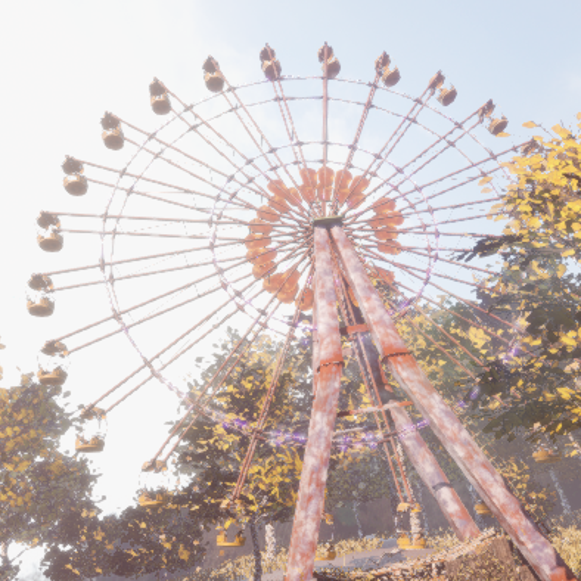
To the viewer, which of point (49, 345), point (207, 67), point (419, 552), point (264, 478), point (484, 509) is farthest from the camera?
point (419, 552)

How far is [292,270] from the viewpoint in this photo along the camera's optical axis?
3518 cm

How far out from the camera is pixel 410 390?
27955 mm

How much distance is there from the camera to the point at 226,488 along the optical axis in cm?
3453

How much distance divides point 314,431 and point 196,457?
17.1 metres

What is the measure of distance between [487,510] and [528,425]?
1169 cm

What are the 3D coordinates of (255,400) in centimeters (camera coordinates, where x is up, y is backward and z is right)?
(-1012, -4185, -307)

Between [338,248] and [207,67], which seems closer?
[338,248]

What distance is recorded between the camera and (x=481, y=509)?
2723 centimetres

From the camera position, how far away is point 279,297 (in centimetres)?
3629

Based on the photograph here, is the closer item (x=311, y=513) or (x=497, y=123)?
(x=311, y=513)

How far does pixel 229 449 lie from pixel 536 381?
30930 millimetres

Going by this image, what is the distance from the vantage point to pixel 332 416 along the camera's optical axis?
2682cm

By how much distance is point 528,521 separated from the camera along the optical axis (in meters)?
23.2

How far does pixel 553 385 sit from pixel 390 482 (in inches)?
1920

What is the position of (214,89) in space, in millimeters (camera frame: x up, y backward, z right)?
(17971, -46966, -6810)

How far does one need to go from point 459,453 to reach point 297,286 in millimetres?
17280

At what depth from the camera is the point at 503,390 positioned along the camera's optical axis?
19364 mm

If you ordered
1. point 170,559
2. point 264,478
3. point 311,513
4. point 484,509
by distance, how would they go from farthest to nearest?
point 170,559
point 264,478
point 484,509
point 311,513

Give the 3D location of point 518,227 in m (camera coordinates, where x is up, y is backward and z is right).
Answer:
(2.85, -22.75, 10.93)

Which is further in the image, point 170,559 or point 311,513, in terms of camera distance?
point 170,559

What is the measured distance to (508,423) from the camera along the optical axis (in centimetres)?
1794

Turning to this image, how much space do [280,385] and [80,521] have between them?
30.4 metres
